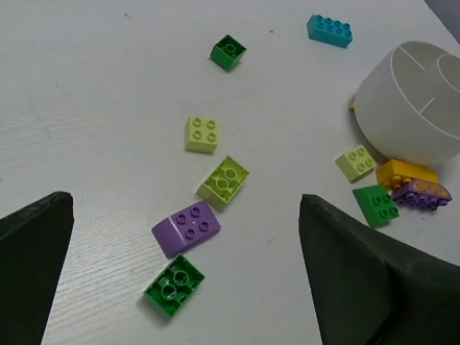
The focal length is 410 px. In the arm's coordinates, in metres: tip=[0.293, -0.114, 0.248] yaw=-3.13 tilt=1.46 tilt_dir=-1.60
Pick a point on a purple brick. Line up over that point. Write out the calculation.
Purple brick: pixel (188, 226)
Where the gripper would land: (104, 321)
Gap right in the picture ≈ 0.065 m
Gap up in the picture ≈ 0.085 m
Picture right, in the arm's axes = (cos(yaw), sin(yaw)) = (cos(-3.13), sin(-3.13)) = (-1.000, -0.012)
Picture up, in the arm's axes = (-sin(yaw), cos(yaw)) = (0.012, -1.000)
Move = gap right × picture right + gap up × picture up = 0.065 × (-1.000, -0.012) + 0.085 × (0.012, -1.000) = (-0.064, -0.086) m
New position = tip + move = (0.293, -0.114) + (-0.064, -0.086) = (0.229, -0.200) m
Distance to move = √((-0.064)² + (-0.086)²) = 0.107 m
Lined up before the move (within 0.02 m)? 0.107 ≥ 0.02, so no
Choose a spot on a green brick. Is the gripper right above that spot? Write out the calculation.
Green brick: pixel (175, 284)
Where the gripper would land: (104, 321)
Gap right in the picture ≈ 0.055 m
Gap up in the picture ≈ 0.030 m
Picture right, in the arm's axes = (cos(yaw), sin(yaw)) = (cos(-3.13), sin(-3.13)) = (-1.000, -0.012)
Picture up, in the arm's axes = (-sin(yaw), cos(yaw)) = (0.012, -1.000)
Move = gap right × picture right + gap up × picture up = 0.055 × (-1.000, -0.012) + 0.030 × (0.012, -1.000) = (-0.055, -0.031) m
New position = tip + move = (0.293, -0.114) + (-0.055, -0.031) = (0.238, -0.145) m
Distance to move = √((-0.055)² + (-0.031)²) = 0.063 m
Lined up (within 0.02 m)? 0.063 ≥ 0.02, so no
